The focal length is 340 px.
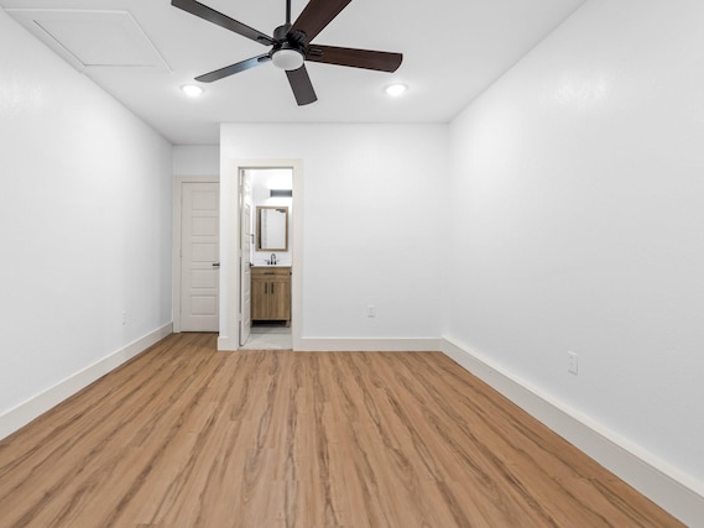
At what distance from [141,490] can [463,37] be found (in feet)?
10.4

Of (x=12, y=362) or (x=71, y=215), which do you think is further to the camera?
(x=71, y=215)

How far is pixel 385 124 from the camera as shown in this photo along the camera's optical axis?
3.81 m

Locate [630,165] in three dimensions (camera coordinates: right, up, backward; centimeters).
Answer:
(136, 48, -171)

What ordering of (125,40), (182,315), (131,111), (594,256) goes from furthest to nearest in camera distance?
(182,315), (131,111), (125,40), (594,256)

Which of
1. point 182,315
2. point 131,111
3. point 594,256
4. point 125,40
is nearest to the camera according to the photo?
point 594,256

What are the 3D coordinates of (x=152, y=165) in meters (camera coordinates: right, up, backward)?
(-2.36, 1.17, -3.94)

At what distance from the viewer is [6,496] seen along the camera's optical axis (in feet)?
4.73

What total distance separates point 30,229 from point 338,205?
8.49 ft

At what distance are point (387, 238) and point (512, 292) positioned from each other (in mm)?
1525

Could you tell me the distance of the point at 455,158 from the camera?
369 centimetres

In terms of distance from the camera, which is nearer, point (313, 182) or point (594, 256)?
point (594, 256)

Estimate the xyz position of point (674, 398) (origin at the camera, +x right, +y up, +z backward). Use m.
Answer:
(1.38, -0.58, -1.51)

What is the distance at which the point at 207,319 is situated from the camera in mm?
4595

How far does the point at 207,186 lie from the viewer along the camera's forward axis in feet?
15.1

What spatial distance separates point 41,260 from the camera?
224cm

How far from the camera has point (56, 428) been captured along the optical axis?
2031 mm

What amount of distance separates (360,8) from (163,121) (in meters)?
2.73

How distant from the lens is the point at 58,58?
2.38 meters

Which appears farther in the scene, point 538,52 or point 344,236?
point 344,236

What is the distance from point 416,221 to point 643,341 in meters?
2.45

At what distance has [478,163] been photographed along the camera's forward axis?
10.6ft

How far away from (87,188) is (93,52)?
102 centimetres
